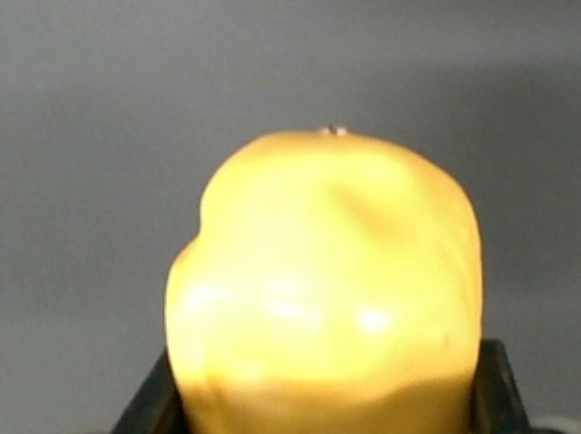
**Question:** Distance of the point at (466, 276) from the lens, in metres? Just the number.
**Answer:** 0.140

**Question:** Is the point at (4, 183) farther from the camera than the point at (353, 324)?
**Answer:** Yes

**Question:** How far from the camera would you say the point at (351, 327) is, in metres? Just the number.
**Answer:** 0.126

